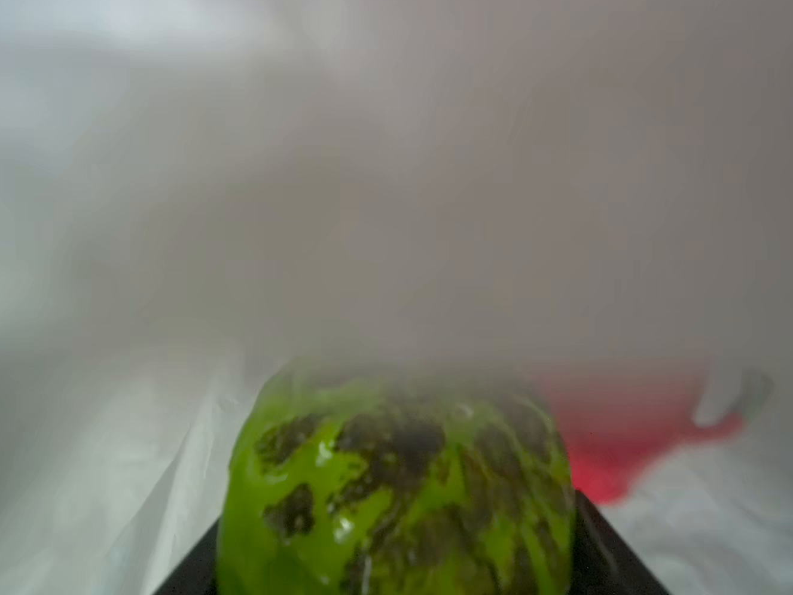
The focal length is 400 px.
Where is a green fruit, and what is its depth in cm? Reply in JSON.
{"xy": [395, 539], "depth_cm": 5.5}
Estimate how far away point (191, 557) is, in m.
0.065
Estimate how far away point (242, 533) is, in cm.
6.0
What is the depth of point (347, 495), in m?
0.057
